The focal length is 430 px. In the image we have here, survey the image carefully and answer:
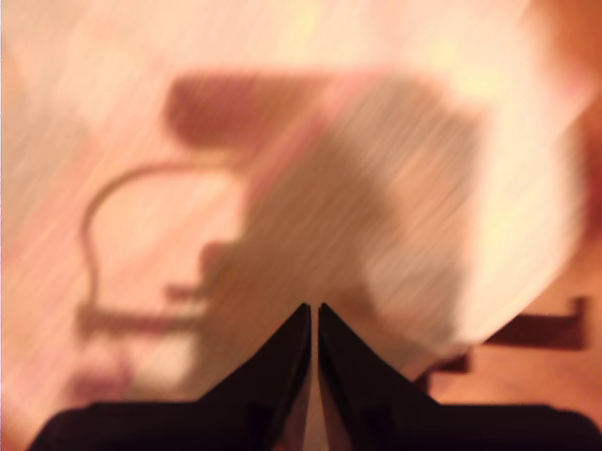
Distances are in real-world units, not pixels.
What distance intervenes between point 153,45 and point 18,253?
4.06 inches

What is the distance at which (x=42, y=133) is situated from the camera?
17.6 centimetres

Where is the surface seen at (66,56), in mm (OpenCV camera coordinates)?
(-97, -68, 173)

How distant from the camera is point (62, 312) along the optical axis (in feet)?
0.584

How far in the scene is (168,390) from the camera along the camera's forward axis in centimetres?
17.2

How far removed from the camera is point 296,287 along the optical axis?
0.527 ft

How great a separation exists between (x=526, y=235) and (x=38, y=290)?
7.51 inches

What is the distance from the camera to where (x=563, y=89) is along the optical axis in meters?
0.143

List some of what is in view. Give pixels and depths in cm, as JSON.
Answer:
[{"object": "towel", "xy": [310, 142], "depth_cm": 15.8}]

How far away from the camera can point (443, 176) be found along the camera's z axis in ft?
0.491

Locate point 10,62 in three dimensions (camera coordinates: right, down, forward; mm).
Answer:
(-122, -68, 177)

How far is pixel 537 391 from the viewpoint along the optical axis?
0.147 metres

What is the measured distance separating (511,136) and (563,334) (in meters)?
0.069

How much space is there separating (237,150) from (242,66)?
0.032 metres

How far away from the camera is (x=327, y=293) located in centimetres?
15.9
